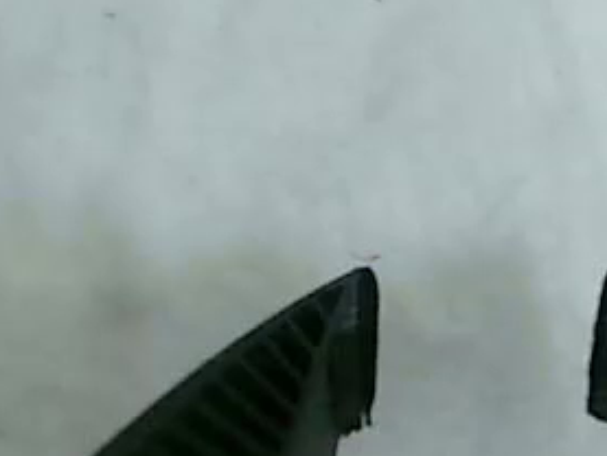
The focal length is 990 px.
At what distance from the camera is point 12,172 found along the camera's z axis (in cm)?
15.3

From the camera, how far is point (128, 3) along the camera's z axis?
15.4 cm

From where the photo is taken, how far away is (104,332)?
0.497 feet

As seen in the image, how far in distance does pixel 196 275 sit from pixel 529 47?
0.208 feet

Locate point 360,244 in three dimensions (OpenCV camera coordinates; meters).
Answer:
(0.009, 0.003, 0.154)

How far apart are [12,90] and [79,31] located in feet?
0.043

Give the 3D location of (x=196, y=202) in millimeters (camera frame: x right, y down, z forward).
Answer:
(-16, -4, 153)

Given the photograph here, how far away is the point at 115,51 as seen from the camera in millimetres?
153

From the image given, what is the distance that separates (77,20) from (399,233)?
0.189 ft

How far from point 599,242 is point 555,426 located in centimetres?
3.1

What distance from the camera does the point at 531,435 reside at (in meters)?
0.155

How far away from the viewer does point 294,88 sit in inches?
6.07

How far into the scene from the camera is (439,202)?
155 mm

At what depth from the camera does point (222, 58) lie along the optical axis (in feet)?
0.504

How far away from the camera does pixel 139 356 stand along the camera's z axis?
152 millimetres

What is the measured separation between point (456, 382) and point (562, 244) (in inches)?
1.10

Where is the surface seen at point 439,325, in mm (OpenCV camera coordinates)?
(21, 15, 155)
